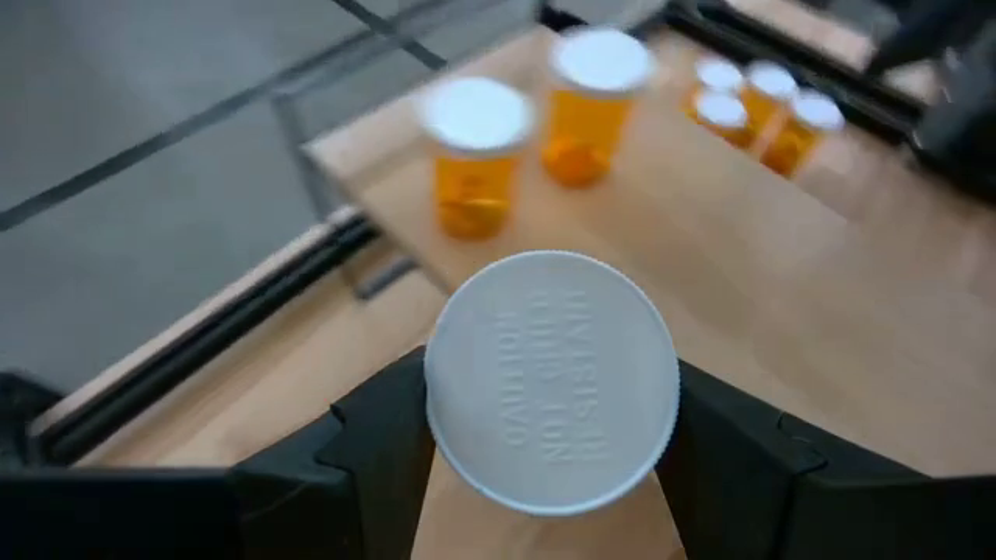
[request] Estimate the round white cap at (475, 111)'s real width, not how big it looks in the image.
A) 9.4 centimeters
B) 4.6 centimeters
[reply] B
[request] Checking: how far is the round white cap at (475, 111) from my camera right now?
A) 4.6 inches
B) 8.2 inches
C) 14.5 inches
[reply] B
